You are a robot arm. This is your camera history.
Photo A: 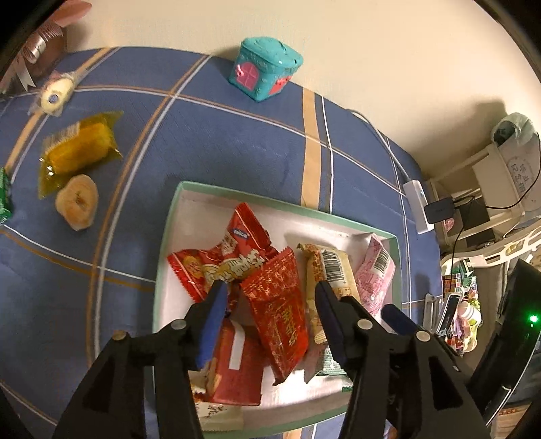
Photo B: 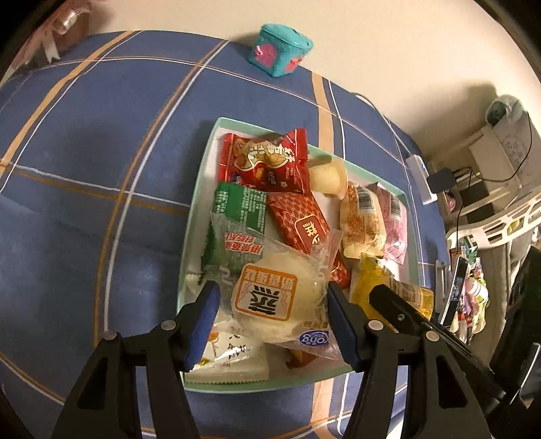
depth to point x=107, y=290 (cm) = 12.2
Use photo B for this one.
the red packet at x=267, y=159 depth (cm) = 16.6
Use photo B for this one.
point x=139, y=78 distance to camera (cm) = 18.1
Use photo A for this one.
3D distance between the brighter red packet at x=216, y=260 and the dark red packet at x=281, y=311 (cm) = 6.3
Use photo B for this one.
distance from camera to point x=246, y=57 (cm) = 28.0
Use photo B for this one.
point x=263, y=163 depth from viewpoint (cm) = 17.1
